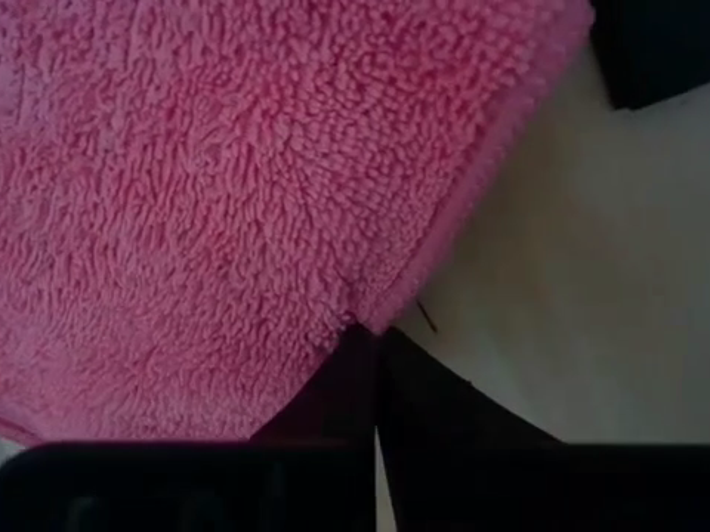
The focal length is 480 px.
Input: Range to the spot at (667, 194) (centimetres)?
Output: 8.0 centimetres.
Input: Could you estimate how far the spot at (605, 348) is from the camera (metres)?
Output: 0.090 metres.
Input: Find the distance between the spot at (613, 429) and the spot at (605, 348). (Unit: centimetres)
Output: 1.8 centimetres.
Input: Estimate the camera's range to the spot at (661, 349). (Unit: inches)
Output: 3.5 inches.
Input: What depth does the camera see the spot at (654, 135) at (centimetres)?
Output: 7.8 centimetres.
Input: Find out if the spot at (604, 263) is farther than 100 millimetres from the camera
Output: No.
